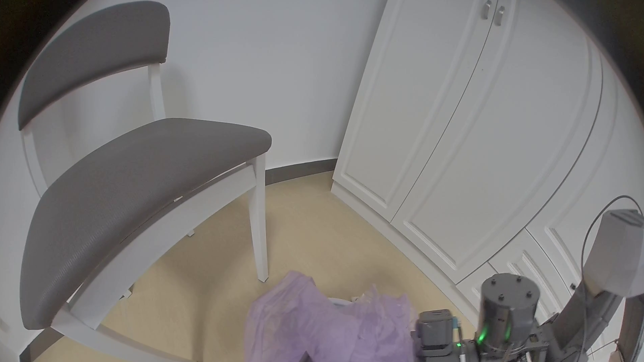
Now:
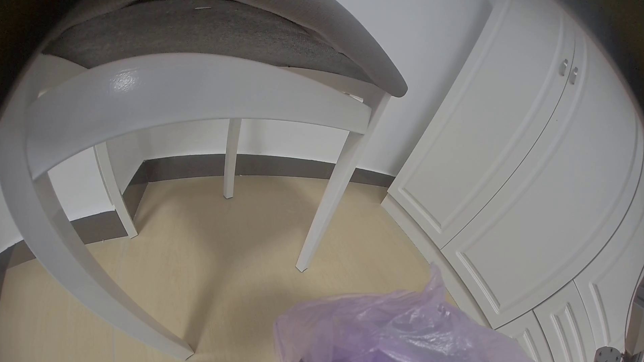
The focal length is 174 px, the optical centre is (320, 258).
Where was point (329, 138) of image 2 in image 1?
hidden
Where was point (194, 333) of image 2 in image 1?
[198, 353]
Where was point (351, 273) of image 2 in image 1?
[307, 269]
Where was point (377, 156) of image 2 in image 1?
[319, 145]
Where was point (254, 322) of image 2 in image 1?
[237, 331]
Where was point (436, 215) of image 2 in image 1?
[378, 192]
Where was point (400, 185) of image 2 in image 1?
[341, 171]
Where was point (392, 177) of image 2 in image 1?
[335, 161]
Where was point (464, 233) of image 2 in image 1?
[406, 204]
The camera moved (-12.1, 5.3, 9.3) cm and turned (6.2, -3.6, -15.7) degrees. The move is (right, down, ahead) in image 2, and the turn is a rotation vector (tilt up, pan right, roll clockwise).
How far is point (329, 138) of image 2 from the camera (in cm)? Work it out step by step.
Match in image 1: hidden, so can't triangulate
Depth ≈ 68.4 cm
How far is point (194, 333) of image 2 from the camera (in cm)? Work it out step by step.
Match in image 1: (198, 353)
Lens distortion: too large to triangulate
Depth ≈ 28.1 cm
